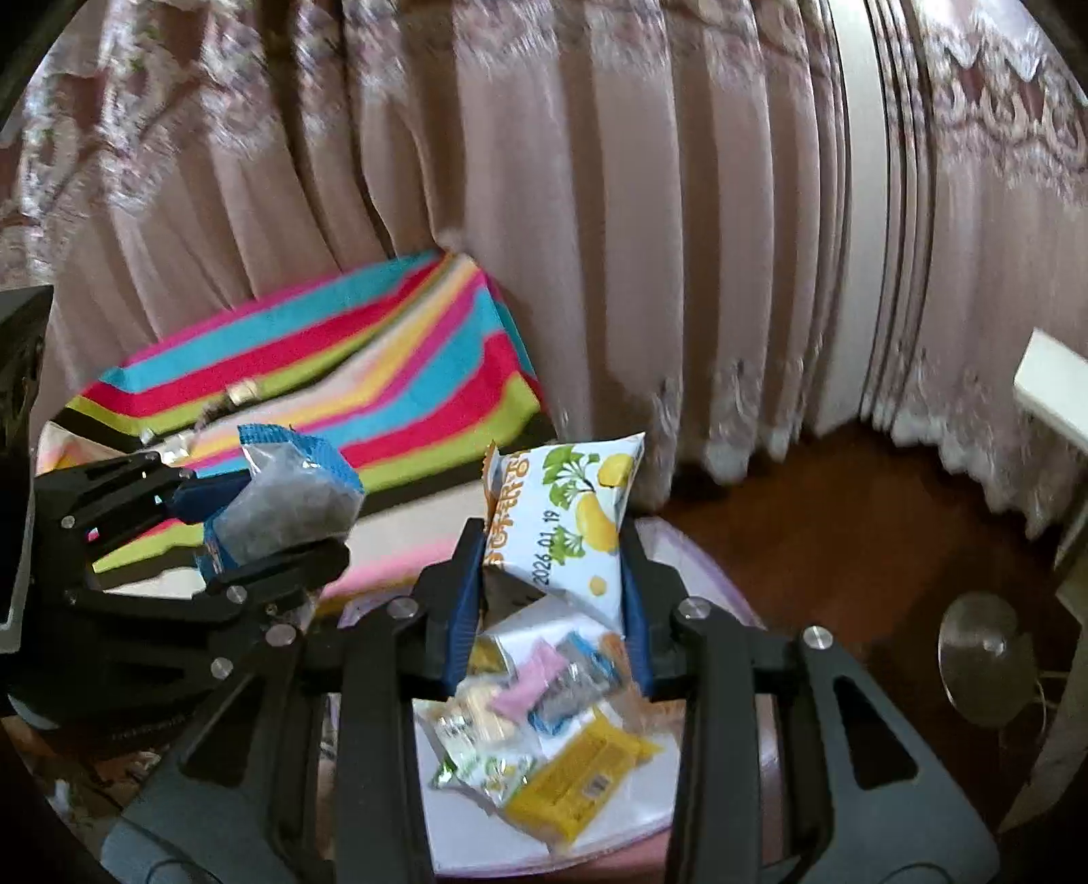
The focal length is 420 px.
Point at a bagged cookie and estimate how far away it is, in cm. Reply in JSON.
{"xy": [557, 502], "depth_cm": 10.8}
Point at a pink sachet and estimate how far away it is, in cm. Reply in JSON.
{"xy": [545, 661], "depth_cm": 35.6}
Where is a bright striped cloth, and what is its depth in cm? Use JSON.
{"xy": [402, 360], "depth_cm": 54.7}
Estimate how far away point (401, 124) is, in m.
0.496
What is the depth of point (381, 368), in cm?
56.8
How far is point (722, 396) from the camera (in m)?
0.958
